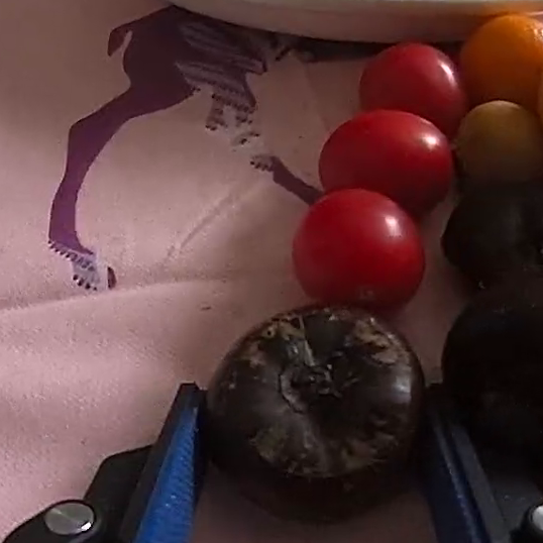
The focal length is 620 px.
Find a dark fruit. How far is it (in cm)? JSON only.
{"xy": [315, 407], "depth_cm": 10.6}
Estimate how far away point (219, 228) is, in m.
0.161
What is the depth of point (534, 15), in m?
0.177
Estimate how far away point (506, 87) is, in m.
0.164
